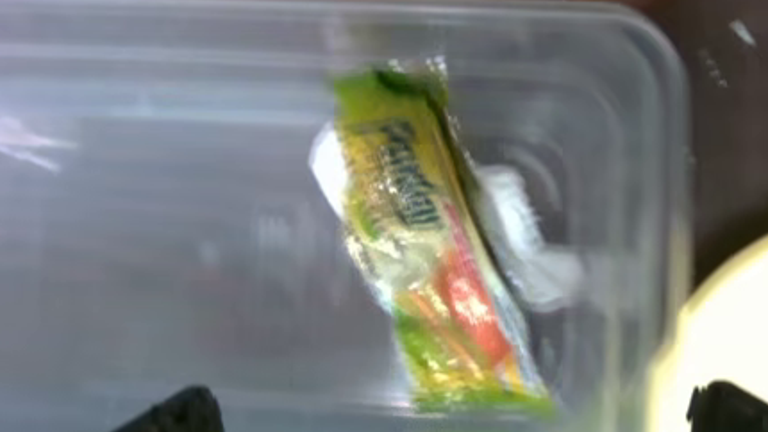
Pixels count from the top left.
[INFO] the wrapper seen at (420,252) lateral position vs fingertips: 1.0 centimeters left
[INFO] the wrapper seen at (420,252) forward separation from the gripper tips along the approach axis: 9.7 centimeters
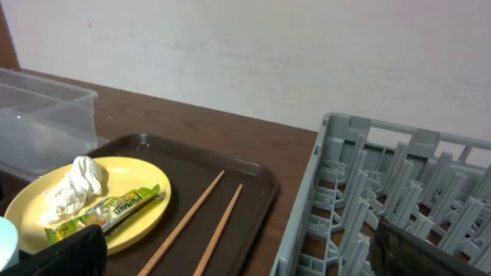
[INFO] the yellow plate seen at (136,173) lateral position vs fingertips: 14.8 centimeters left
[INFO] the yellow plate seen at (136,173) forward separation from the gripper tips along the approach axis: 28.1 centimeters
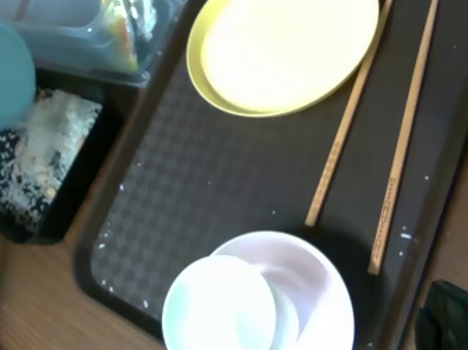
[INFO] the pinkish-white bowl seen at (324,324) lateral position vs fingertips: 8.9 centimeters right
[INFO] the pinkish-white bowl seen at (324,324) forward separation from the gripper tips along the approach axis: 15.5 centimeters
